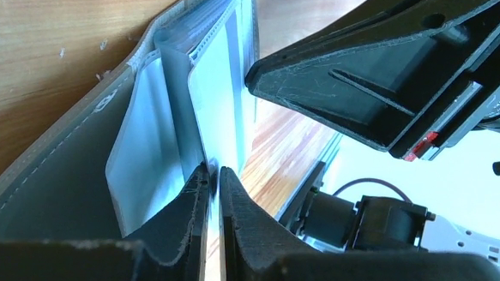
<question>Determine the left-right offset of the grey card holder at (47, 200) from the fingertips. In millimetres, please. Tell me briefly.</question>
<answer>Something like 42 mm left.</answer>
